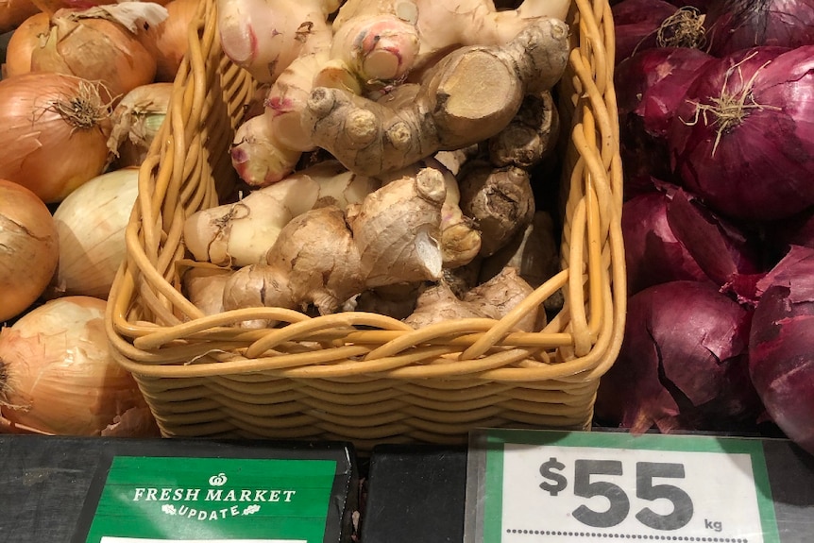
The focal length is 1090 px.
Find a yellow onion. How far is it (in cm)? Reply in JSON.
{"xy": [93, 233], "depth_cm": 62.7}
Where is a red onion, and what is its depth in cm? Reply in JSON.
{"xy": [680, 363], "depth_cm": 49.1}
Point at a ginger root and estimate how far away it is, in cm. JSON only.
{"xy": [438, 102], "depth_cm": 50.0}
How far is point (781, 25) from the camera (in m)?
0.547
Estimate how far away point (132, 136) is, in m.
0.684
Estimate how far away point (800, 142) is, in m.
0.488
